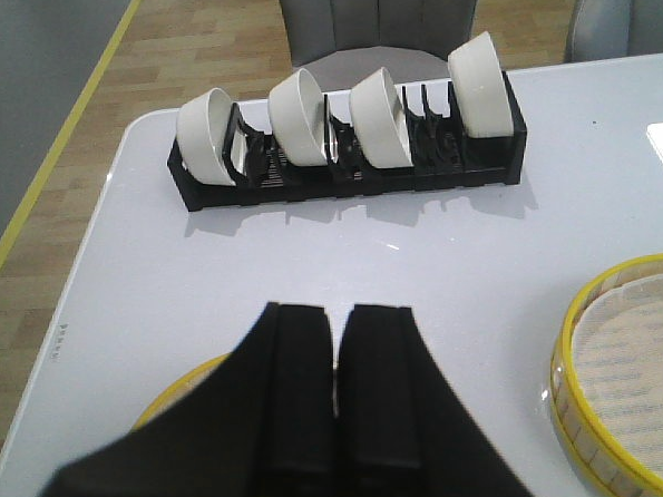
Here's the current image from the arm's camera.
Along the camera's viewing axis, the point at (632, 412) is 0.429 m out.
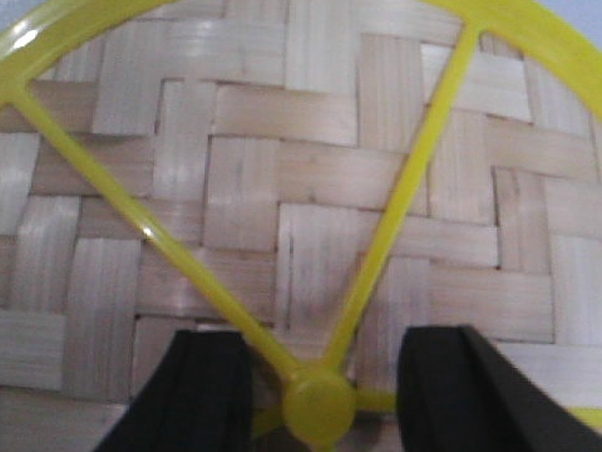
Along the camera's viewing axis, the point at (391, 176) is 0.138 m out.
